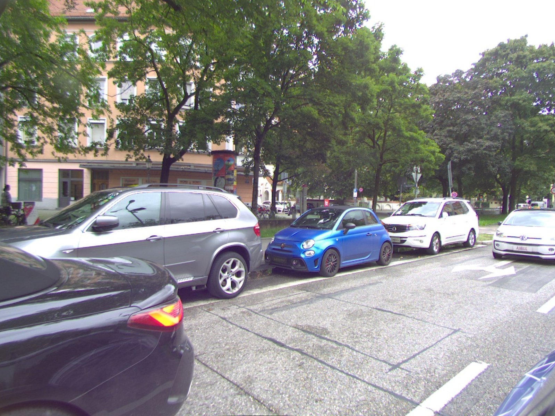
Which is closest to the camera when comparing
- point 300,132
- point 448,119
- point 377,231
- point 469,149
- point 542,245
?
point 377,231

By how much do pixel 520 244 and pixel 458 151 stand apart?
22108mm

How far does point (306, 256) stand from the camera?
708 centimetres

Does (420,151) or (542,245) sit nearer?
(542,245)

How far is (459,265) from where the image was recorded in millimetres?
9038

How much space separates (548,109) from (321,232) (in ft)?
114

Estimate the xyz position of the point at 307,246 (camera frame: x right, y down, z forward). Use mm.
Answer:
(622, 773, 7254)

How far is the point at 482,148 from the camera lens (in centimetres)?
2864

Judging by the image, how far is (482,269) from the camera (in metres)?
8.51

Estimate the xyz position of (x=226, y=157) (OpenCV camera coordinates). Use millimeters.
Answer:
(-2809, -2671, 18669)

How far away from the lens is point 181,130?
13030 mm

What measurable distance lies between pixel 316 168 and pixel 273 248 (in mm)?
18634

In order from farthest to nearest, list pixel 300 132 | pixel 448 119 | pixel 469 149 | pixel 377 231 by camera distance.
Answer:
pixel 448 119
pixel 469 149
pixel 300 132
pixel 377 231

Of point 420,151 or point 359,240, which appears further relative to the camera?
point 420,151

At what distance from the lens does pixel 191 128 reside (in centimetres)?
1269

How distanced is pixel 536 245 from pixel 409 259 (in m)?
3.26

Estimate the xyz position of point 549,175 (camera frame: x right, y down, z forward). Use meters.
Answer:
(28.73, -3.35, 38.03)

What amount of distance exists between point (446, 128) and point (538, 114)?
743cm

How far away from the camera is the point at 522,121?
3024 cm

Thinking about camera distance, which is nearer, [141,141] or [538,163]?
[141,141]

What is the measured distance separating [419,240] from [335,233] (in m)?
4.64

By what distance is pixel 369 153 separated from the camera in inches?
787

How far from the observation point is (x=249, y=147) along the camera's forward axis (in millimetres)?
17063
